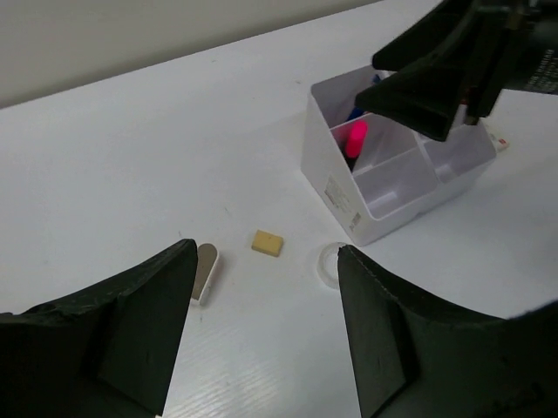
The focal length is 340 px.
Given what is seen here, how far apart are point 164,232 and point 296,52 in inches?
15.56

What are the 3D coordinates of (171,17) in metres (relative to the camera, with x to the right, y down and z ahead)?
(-0.168, -0.304, 0.530)

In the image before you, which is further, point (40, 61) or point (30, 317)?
point (40, 61)

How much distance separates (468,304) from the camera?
15.06 inches

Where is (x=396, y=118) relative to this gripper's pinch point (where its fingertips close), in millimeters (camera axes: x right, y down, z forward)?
(102, -93, 129)

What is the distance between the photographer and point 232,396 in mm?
328

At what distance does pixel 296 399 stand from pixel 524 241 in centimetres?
34.0

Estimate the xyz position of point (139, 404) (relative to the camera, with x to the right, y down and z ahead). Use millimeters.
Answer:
(-38, 53, 93)

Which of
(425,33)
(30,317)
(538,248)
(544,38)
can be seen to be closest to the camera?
(30,317)

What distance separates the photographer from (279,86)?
553 mm

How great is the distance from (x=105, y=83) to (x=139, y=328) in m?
0.56

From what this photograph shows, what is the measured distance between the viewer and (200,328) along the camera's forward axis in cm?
35.8

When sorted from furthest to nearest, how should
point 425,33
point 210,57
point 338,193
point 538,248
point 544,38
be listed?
point 210,57 → point 538,248 → point 338,193 → point 425,33 → point 544,38

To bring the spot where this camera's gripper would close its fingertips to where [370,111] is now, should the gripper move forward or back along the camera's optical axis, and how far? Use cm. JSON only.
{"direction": "forward", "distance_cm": 13.9}

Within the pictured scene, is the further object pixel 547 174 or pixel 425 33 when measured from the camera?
pixel 547 174

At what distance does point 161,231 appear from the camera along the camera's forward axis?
1.358 ft

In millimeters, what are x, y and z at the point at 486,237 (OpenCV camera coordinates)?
(261, 32, 427)

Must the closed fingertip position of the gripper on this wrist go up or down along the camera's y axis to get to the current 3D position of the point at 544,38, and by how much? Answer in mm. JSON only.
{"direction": "up", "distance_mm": 123}

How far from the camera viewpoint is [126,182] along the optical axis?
447 mm

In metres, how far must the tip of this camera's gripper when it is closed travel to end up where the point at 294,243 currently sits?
0.27

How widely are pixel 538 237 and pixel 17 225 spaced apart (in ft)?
2.12

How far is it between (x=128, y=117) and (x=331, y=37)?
0.39 metres

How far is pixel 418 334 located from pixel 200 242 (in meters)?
0.37

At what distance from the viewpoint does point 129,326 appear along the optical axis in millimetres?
86

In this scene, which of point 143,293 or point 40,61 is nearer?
point 143,293

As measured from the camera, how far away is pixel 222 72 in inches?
22.21

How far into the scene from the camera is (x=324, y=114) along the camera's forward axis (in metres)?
0.40
